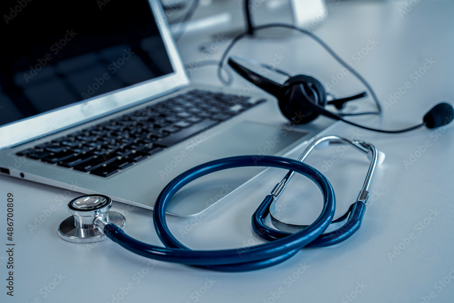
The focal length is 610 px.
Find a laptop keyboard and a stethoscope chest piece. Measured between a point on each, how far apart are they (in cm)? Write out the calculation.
Laptop keyboard: at (139, 133), depth ≈ 58.2 cm
Stethoscope chest piece: at (86, 218), depth ≈ 41.2 cm
Offset across the image ≈ 6.3 cm
Depth offset = 58.2 − 41.2 = 17.0 cm
Distance = √(offset across the image² + depth offset²) = √(6.3² + 17.0²) = 18.1 cm
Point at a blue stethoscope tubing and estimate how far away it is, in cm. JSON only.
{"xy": [230, 255], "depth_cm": 36.5}
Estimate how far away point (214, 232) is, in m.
0.42
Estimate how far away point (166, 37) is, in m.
0.76
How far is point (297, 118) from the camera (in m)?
0.60
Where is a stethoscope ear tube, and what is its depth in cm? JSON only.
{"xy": [321, 239], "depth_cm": 39.5}
